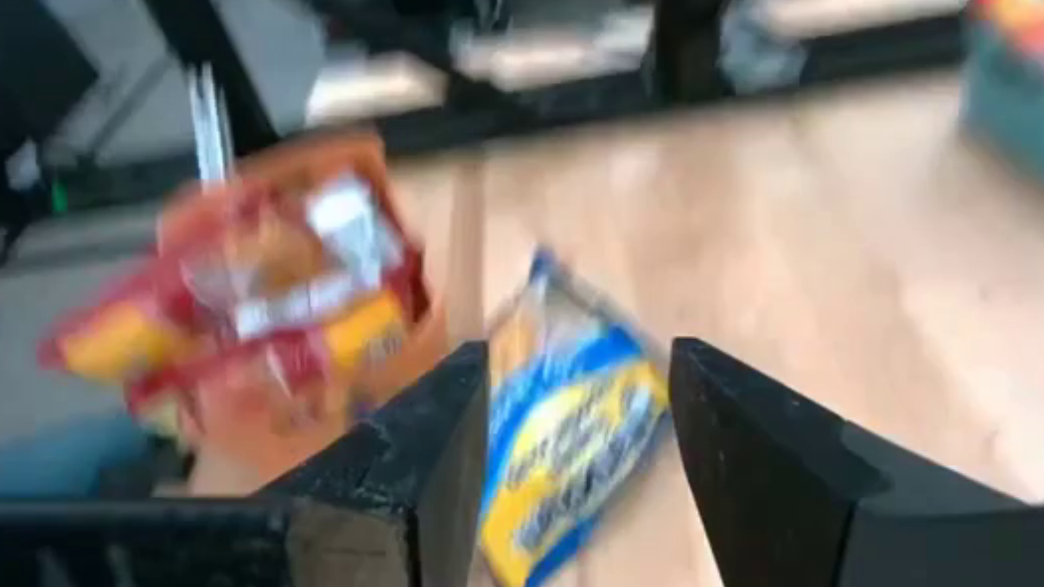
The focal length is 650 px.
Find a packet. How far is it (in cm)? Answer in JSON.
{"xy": [577, 379], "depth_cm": 29.7}
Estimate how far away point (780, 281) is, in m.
0.37
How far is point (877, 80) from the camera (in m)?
0.49
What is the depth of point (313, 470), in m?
0.06
